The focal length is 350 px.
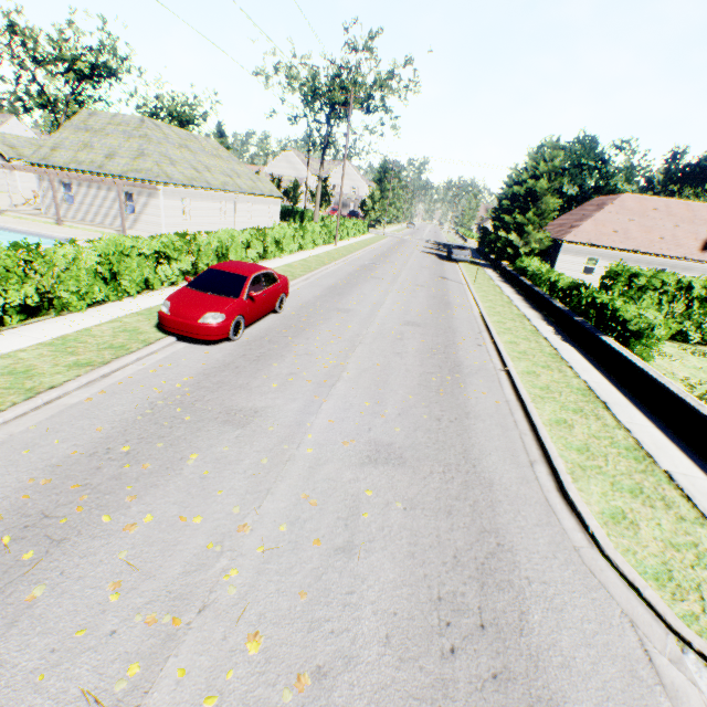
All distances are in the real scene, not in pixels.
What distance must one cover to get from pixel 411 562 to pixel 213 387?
5.06 m

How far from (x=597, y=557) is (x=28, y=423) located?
8.55m

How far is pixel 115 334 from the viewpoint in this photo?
345 inches

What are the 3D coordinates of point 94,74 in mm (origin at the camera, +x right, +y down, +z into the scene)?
(-37648, -40538, 51375)

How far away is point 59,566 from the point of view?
3.67 metres

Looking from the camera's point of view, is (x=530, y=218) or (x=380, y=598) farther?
(x=530, y=218)

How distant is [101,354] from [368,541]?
7.02 metres

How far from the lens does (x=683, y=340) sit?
16.8m

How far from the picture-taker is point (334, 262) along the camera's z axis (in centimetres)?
2369

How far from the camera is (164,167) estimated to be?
81.9 ft

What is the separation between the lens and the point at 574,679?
333cm

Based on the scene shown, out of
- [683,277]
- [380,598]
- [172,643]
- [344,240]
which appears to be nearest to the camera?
[172,643]

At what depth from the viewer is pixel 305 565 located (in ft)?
13.2

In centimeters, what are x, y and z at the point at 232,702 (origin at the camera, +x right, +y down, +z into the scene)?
(-98, 283, 287)

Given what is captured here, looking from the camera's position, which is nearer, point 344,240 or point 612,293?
point 612,293

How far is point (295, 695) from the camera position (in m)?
2.96

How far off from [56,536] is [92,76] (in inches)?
2757

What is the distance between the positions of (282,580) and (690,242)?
38.2 m

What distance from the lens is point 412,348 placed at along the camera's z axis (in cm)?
1093

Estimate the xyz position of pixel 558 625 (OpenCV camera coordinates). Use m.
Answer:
(2.19, 2.91, 3.78)

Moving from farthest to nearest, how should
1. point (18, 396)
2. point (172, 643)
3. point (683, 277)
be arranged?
point (683, 277), point (18, 396), point (172, 643)

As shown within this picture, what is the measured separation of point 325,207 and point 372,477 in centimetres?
5422

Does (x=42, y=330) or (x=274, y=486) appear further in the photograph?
(x=42, y=330)
